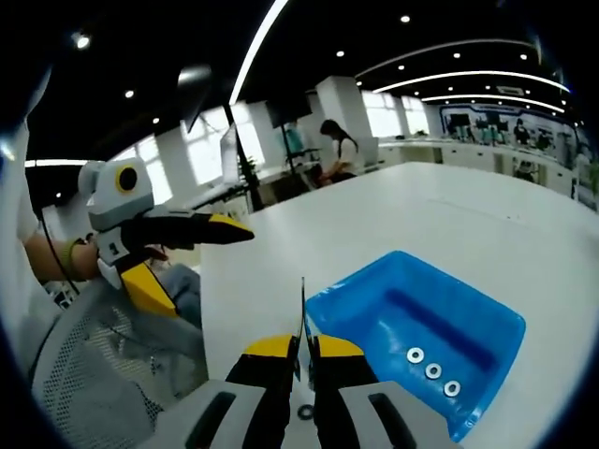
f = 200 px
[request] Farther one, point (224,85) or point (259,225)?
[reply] Point (224,85)
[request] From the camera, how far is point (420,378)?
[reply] 0.4 ft
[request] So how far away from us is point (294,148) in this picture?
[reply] 5.7 ft
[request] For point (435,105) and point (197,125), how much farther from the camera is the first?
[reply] 4.1 ft
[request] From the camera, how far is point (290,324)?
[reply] 0.7 ft
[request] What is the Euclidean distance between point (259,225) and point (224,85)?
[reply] 12.1 ft
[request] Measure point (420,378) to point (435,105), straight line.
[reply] 25.6 ft
